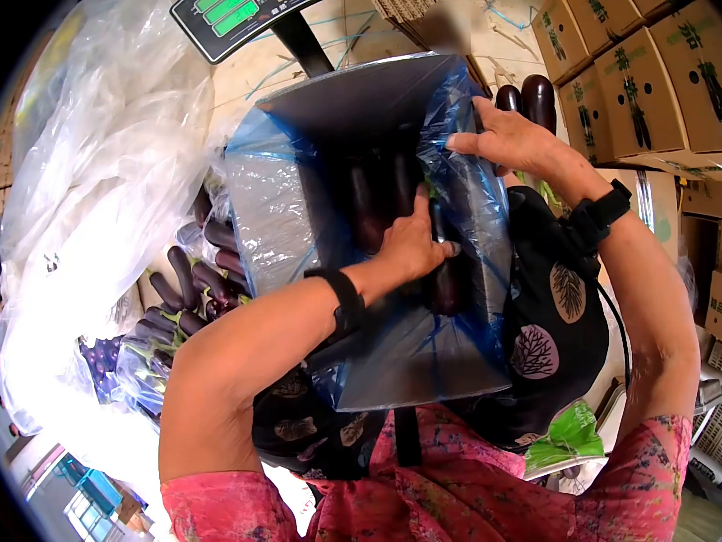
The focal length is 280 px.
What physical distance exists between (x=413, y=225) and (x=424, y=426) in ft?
0.881

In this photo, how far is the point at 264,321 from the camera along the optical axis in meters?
0.196

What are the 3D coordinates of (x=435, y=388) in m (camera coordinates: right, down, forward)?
(0.072, 0.115, 0.248)

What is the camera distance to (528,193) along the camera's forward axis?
1.084 ft

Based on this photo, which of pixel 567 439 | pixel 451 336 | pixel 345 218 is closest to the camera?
pixel 451 336

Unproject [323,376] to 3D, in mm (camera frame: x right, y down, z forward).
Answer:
(-43, 113, 283)

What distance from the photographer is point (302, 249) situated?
0.300 meters

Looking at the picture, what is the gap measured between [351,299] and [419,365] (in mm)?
119

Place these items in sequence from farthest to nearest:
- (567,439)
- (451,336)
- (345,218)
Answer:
1. (567,439)
2. (345,218)
3. (451,336)

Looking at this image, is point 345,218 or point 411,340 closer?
point 411,340

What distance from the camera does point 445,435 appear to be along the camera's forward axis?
0.313m

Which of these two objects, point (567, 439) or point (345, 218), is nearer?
point (345, 218)

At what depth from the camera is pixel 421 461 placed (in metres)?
0.288

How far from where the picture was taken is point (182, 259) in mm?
675

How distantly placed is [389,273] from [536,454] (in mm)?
649

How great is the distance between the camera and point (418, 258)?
0.981 feet

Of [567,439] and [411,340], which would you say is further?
[567,439]

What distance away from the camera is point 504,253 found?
0.303 m

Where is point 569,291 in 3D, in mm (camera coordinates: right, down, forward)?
(190, 18, 202)

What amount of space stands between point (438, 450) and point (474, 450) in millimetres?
50

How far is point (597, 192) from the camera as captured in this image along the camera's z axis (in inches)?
5.86

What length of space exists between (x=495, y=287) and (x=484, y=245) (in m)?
0.052

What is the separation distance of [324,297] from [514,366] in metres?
0.192
